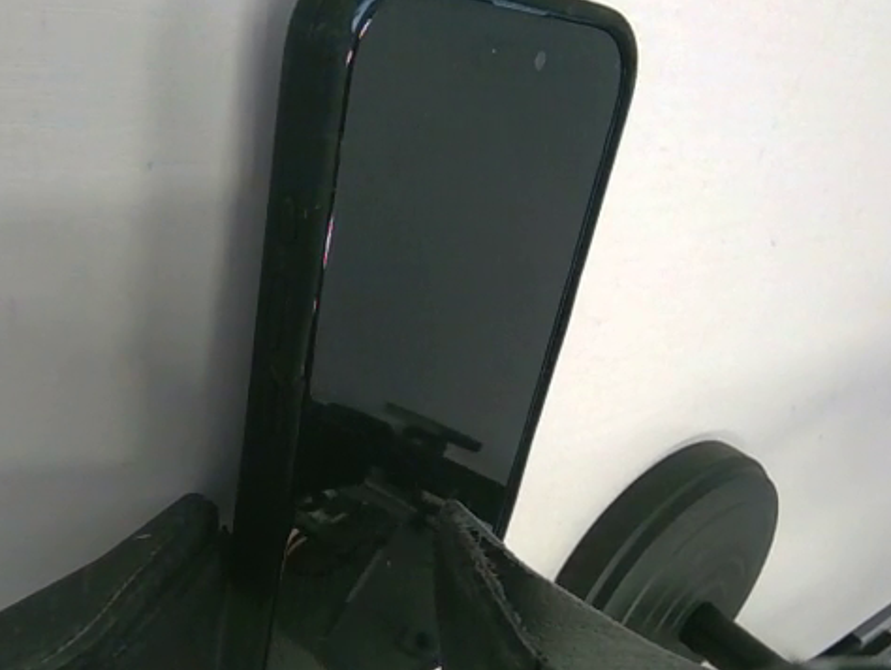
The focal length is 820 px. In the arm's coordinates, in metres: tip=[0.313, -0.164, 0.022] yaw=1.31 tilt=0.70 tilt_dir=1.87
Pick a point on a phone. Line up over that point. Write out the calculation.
Phone: at (455, 70)
Spot straight below the gripper: (327, 514)
Error right in the image ≈ 0.025 m
Error up in the image ≈ 0.073 m
Image right, in the arm's axes = (cos(yaw), sin(yaw)) = (cos(1.31), sin(1.31)) = (0.258, 0.966)
Image up, in the arm's axes = (-sin(yaw), cos(yaw)) = (-0.966, 0.258)
Move = error right × image right + error up × image up = 0.025 × (0.258, 0.966) + 0.073 × (-0.966, 0.258) = (-0.064, 0.043) m
New position = tip + move = (0.313, -0.164) + (-0.064, 0.043) = (0.249, -0.121) m
Distance to move = √((-0.064)² + 0.043²) = 0.077 m
Lined up already (within 0.02 m)? 0.077 ≥ 0.02, so no
